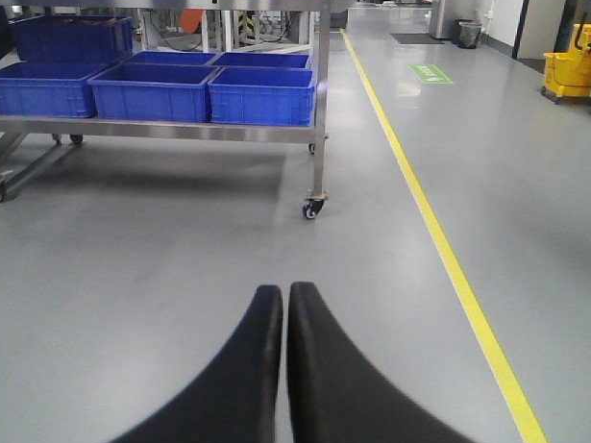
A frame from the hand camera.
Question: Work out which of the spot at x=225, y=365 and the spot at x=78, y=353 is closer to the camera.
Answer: spot at x=225, y=365

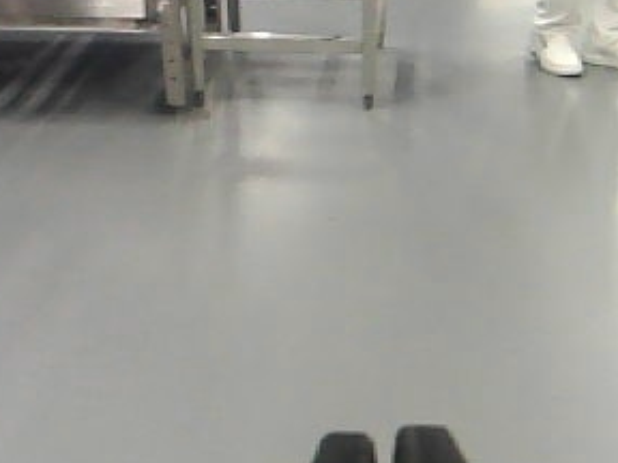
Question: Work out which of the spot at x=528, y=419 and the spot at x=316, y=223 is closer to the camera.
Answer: spot at x=528, y=419

